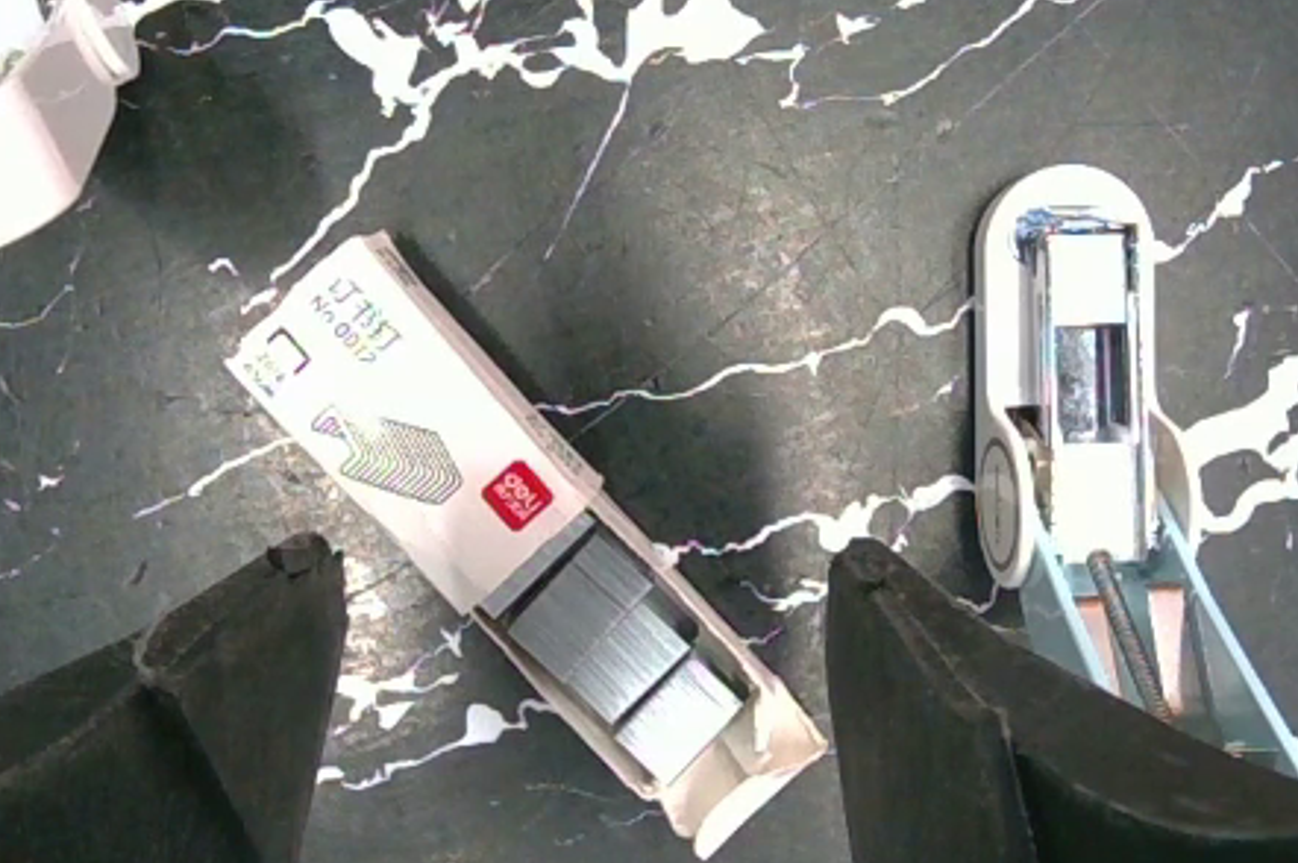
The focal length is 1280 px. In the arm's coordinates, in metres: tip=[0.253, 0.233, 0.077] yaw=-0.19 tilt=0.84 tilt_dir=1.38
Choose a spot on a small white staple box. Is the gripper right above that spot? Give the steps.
Small white staple box: pixel (359, 362)
Spot straight below the gripper: (587, 517)
Gap right in the picture ≈ -0.033 m
Gap up in the picture ≈ 0.024 m
Picture right, in the arm's axes = (cos(yaw), sin(yaw)) = (cos(-0.19), sin(-0.19)) = (0.982, -0.189)
Picture up, in the arm's axes = (-sin(yaw), cos(yaw)) = (0.189, 0.982)
Move = gap right · picture right + gap up · picture up = -0.033 · (0.982, -0.189) + 0.024 · (0.189, 0.982) = (-0.028, 0.030) m
Goal = tip + move = (0.253, 0.233) + (-0.028, 0.030) = (0.225, 0.263) m
Length of the move = √((-0.028)² + 0.030²) = 0.041 m
Lined up (within 0.02 m)? 0.041 ≥ 0.02, so no
